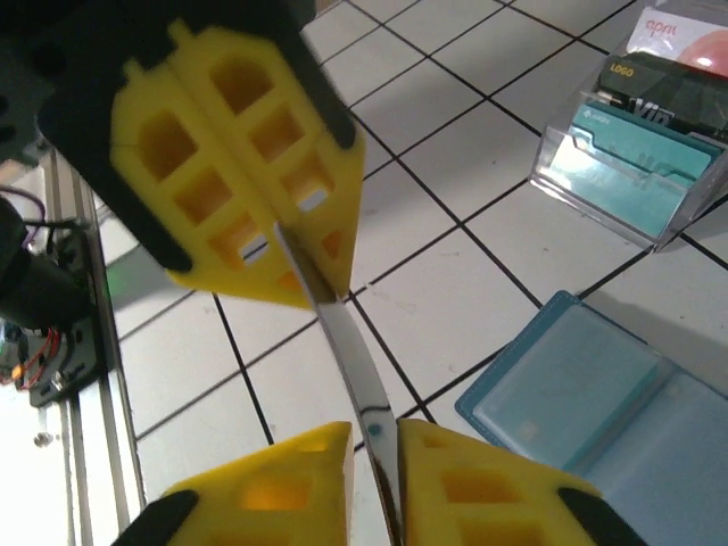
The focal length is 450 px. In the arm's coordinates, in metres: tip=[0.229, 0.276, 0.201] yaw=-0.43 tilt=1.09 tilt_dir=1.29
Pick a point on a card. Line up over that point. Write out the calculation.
Card: at (362, 381)
Spot straight below the gripper: (373, 443)
Offset right in the image ≈ 0.000 m
Offset up in the image ≈ 0.011 m
Image right, in the arm's axes = (cos(yaw), sin(yaw)) = (cos(-0.43), sin(-0.43)) = (0.909, -0.417)
Image up, in the arm's axes = (-sin(yaw), cos(yaw)) = (0.417, 0.909)
Move = offset right × image right + offset up × image up = 0.000 × (0.909, -0.417) + 0.011 × (0.417, 0.909) = (0.005, 0.010) m
Target = tip + move = (0.229, 0.276) + (0.005, 0.010) = (0.234, 0.286) m
Length of the move = √(0.005² + 0.010²) = 0.011 m
Lined up before moving (within 0.02 m)? 0.011 < 0.02, so yes
